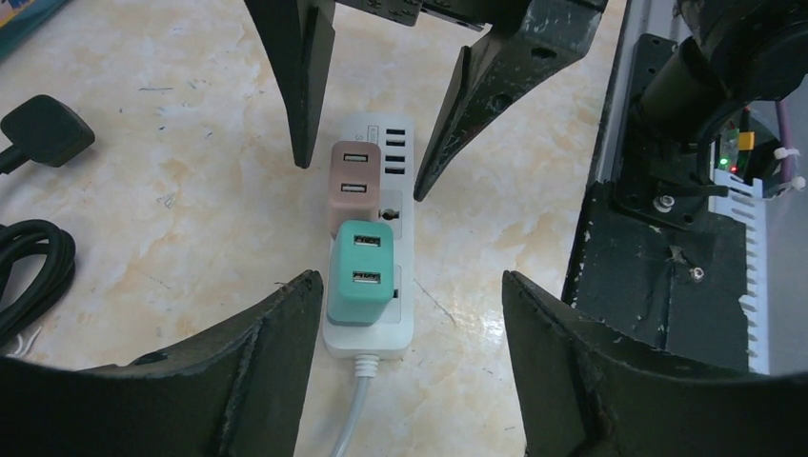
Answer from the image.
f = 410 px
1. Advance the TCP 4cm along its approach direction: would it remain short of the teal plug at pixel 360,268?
No.
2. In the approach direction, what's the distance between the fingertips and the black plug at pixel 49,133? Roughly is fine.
12cm.
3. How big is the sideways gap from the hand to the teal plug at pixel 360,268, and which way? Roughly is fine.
Left: 2cm.
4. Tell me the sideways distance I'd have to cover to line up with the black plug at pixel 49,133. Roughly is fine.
Left: 22cm.
